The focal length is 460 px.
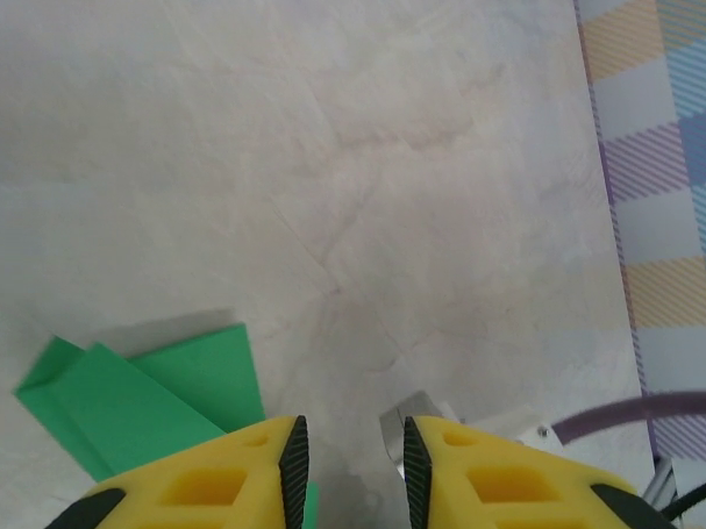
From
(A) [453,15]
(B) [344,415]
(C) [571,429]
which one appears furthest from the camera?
(A) [453,15]

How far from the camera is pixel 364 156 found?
262 millimetres

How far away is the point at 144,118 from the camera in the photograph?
6.92 inches

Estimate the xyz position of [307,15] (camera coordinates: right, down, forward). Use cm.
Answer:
(-2.5, -13.5, 24.6)

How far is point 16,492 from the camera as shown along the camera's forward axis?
13.3 centimetres

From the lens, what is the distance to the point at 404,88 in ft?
0.980

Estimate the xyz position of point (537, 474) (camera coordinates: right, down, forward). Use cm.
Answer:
(2.7, 3.1, 6.6)

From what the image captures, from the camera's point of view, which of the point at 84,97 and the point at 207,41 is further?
the point at 207,41

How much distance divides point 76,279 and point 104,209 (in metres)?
0.027

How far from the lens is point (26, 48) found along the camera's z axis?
0.151 meters

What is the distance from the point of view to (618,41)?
61.2cm

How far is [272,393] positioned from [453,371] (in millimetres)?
138

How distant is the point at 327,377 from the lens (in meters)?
0.221

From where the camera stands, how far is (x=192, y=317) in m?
0.178

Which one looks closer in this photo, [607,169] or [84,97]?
[84,97]

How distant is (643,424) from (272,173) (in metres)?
0.569

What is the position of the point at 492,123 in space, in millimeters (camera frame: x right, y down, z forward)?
(116, -117, 380)

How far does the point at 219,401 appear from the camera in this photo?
174 mm

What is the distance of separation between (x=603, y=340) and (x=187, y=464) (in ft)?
1.701

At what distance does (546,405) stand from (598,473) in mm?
349

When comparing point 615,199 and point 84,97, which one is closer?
point 84,97

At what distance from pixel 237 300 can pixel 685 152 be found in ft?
2.025

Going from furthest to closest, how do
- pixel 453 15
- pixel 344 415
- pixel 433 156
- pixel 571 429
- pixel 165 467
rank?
1. pixel 453 15
2. pixel 433 156
3. pixel 344 415
4. pixel 571 429
5. pixel 165 467
